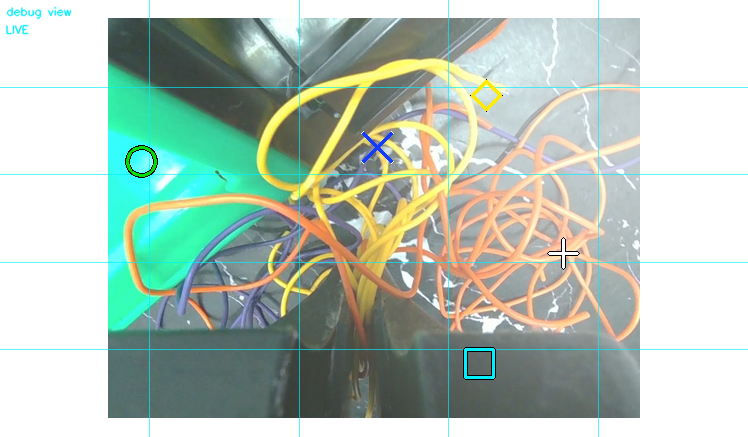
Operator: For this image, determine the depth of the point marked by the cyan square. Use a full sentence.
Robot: As far as I can tell, the point marked by the cyan square is 3.2 cm from the camera.
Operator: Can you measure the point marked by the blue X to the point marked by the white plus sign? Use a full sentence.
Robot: As the crow flies, the point marked by the blue X to the point marked by the white plus sign is 8.0 cm.
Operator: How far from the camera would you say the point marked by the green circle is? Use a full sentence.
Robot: The point marked by the green circle lies at roughly 12.6 cm from the camera.
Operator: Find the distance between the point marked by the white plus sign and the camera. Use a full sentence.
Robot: The range from the camera to the point marked by the white plus sign is 13.5 cm.
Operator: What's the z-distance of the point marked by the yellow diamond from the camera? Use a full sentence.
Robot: Measured from the camera, the point marked by the yellow diamond is 12.7 cm away.
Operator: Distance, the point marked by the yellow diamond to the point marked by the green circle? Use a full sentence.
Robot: A string stretched from the point marked by the yellow diamond to the point marked by the green circle would measure 12.5 cm.
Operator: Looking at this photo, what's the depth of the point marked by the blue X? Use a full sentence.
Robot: The depth of the point marked by the blue X is 13.1 cm.
